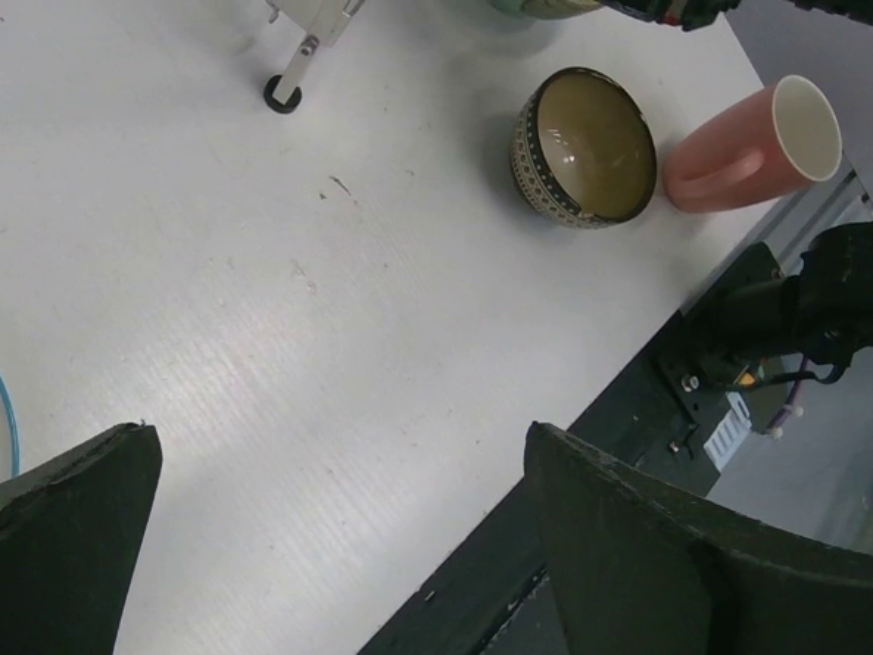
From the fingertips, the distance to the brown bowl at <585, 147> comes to 40.0 cm.
